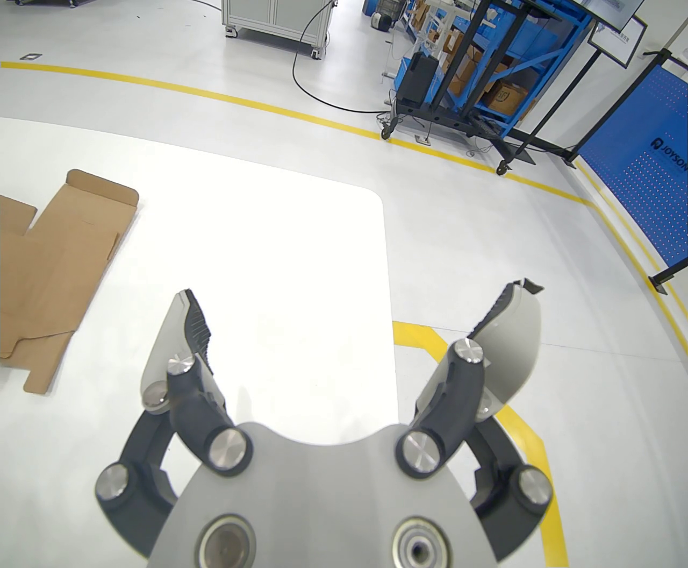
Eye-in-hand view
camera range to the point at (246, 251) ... 0.3 meters.
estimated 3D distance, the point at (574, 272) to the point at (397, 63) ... 3.0 meters.
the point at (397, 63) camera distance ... 3.0 meters.
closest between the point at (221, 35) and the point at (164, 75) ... The point at (164, 75).
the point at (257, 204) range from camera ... 0.4 meters.
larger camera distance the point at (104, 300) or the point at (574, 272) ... The point at (574, 272).
